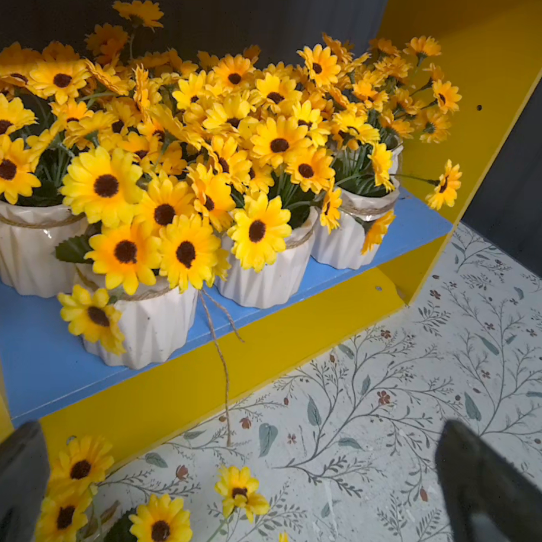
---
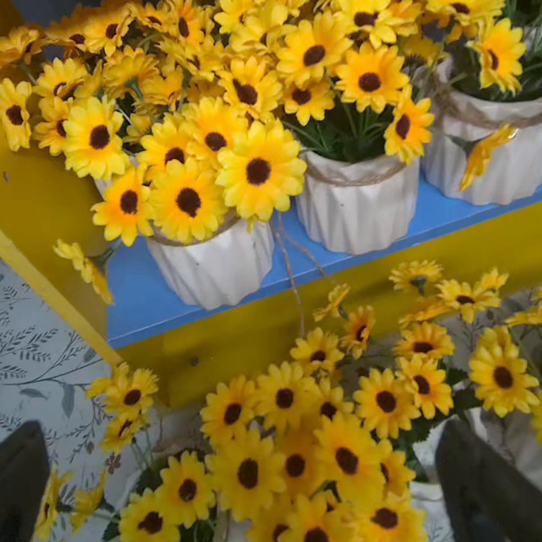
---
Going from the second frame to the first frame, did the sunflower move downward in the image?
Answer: no
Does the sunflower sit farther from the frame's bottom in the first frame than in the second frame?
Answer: yes
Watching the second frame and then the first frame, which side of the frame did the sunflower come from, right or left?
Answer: right
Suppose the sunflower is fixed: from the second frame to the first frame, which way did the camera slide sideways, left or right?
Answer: right
